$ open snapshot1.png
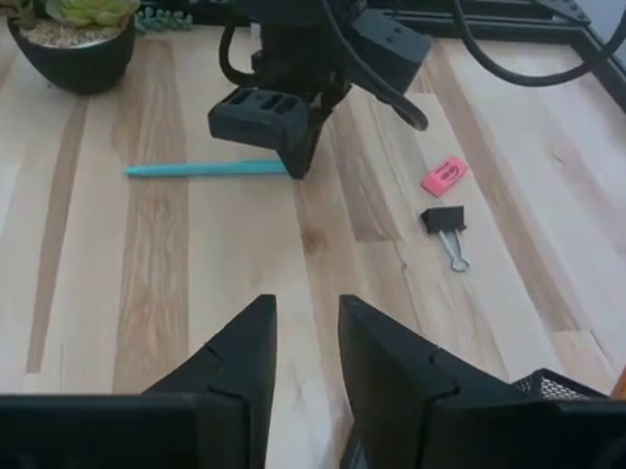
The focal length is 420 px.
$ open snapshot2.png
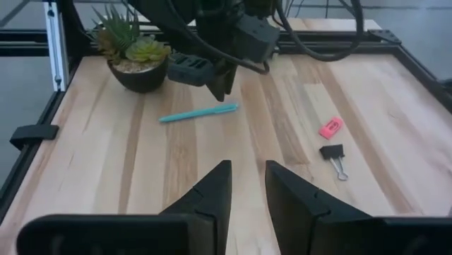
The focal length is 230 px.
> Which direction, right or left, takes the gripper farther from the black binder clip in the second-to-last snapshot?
left
